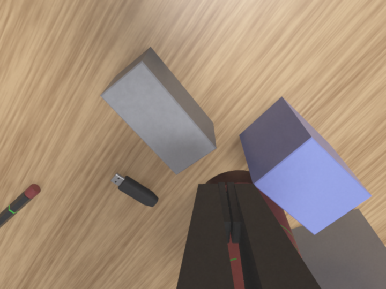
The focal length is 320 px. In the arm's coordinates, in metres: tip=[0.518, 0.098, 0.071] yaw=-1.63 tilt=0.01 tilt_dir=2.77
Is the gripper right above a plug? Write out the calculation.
Plug: pixel (135, 190)
Going straight down, the gripper lands at: (211, 94)
Gap right in the image ≈ -0.051 m
Gap up in the image ≈ -0.065 m
Image right, in the arm's axes = (cos(yaw), sin(yaw)) = (cos(-1.63), sin(-1.63)) = (-0.059, -0.998)
Image up, in the arm's axes = (-sin(yaw), cos(yaw)) = (0.998, -0.059)
Move = gap right * image right + gap up * image up = -0.051 * (-0.059, -0.998) + (-0.065) * (0.998, -0.059) = (-0.062, 0.055) m
Target = tip + move = (0.518, 0.098) + (-0.062, 0.055) = (0.456, 0.153) m
Length of the move = sqrt((-0.062)^2 + 0.055^2) = 0.083 m
Lined up (within 0.02 m)? 0.083 >= 0.02, so no
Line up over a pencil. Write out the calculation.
Pencil: pixel (18, 203)
Going straight down, the gripper lands at: (211, 94)
Gap right in the image ≈ -0.134 m
Gap up in the image ≈ -0.076 m
Image right, in the arm's axes = (cos(yaw), sin(yaw)) = (cos(-1.63), sin(-1.63)) = (-0.059, -0.998)
Image up, in the arm's axes = (-sin(yaw), cos(yaw)) = (0.998, -0.059)
Move = gap right * image right + gap up * image up = -0.134 * (-0.059, -0.998) + (-0.076) * (0.998, -0.059) = (-0.068, 0.138) m
Target = tip + move = (0.518, 0.098) + (-0.068, 0.138) = (0.450, 0.236) m
Length of the move = sqrt((-0.068)^2 + 0.138^2) = 0.154 m
Lined up before the move (within 0.02 m)? 0.154 >= 0.02, so no
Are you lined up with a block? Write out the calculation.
Block: pixel (161, 111)
Going straight down, the gripper lands at: (211, 94)
Gap right in the image ≈ -0.027 m
Gap up in the image ≈ 0.003 m
Image right, in the arm's axes = (cos(yaw), sin(yaw)) = (cos(-1.63), sin(-1.63)) = (-0.059, -0.998)
Image up, in the arm's axes = (-sin(yaw), cos(yaw)) = (0.998, -0.059)
Move = gap right * image right + gap up * image up = -0.027 * (-0.059, -0.998) + 0.003 * (0.998, -0.059) = (0.005, 0.027) m
Target = tip + move = (0.518, 0.098) + (0.005, 0.027) = (0.523, 0.125) m
Length of the move = sqrt(0.005^2 + 0.027^2) = 0.027 m
Lined up (within 0.02 m)? 0.027 >= 0.02, so no
